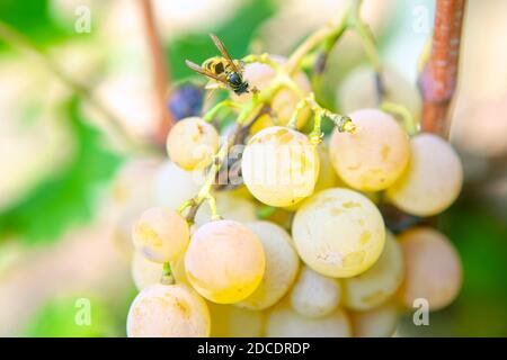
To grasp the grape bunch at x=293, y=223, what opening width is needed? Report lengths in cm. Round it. 7
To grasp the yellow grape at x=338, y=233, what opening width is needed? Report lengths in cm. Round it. 2
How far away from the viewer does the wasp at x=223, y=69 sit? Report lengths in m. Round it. 0.20
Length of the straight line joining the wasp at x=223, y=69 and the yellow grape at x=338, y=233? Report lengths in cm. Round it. 4
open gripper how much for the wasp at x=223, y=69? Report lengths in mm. 5
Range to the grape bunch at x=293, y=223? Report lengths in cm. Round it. 22
